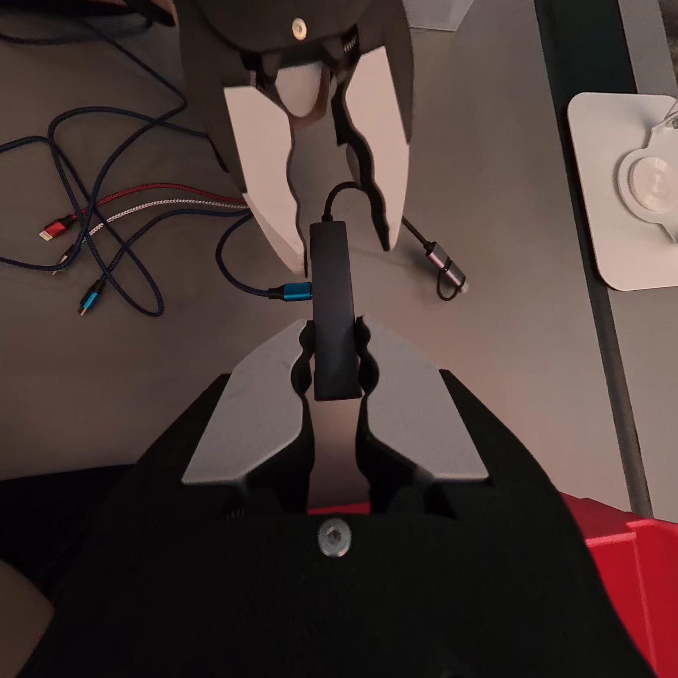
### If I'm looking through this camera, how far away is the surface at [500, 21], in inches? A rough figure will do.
Close to 12 in.

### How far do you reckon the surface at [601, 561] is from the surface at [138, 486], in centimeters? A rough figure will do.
I get 31 cm.

